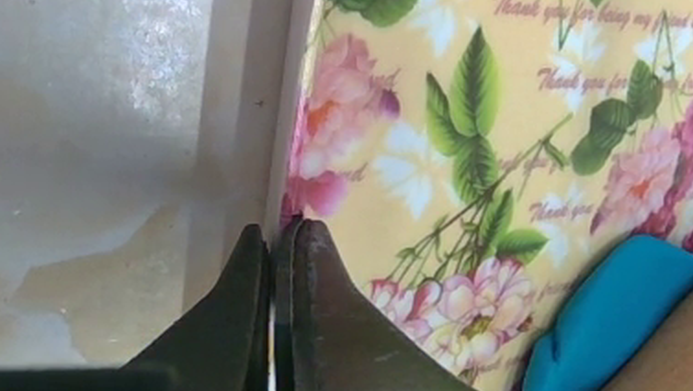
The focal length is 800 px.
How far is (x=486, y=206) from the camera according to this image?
19.5 centimetres

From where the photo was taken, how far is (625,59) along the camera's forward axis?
20.8 centimetres

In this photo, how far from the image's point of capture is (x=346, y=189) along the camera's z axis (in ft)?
0.544

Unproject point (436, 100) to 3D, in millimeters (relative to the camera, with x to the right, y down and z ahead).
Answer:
(19, -21, 172)

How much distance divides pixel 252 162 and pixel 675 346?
5.84 inches

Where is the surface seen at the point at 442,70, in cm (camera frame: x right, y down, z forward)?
(2.0, -2.7, 17.0)

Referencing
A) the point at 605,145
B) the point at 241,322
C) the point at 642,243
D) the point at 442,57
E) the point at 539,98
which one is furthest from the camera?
the point at 642,243

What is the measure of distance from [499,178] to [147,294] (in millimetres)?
90

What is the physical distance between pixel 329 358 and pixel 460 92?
10.3 cm

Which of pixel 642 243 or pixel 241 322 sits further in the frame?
pixel 642 243

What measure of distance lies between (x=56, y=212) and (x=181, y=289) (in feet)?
0.103

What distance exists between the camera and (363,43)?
0.154m

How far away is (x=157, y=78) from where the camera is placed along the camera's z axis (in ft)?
0.434

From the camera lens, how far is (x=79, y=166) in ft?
0.425

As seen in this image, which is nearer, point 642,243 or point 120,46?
point 120,46

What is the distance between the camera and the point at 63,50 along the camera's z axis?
121mm

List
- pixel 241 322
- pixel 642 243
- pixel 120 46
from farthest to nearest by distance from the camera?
pixel 642 243
pixel 120 46
pixel 241 322

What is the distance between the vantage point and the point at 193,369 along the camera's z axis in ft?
0.265

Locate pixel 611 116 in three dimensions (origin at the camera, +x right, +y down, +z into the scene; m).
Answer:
(0.069, -0.021, 0.212)

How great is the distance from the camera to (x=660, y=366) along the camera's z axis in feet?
0.765

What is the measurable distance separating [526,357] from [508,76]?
0.285 ft

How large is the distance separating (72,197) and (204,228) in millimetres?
28
